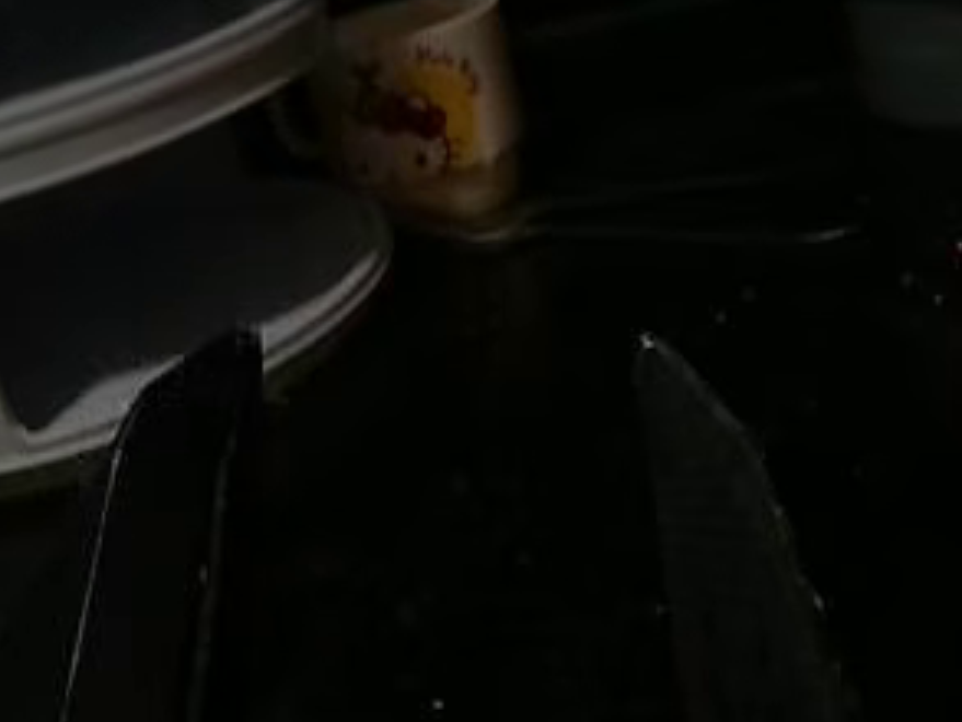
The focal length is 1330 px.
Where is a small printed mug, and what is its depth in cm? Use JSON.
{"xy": [418, 83], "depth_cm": 51.8}
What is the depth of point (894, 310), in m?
0.381
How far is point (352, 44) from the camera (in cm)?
52.9
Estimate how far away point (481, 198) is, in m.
0.533
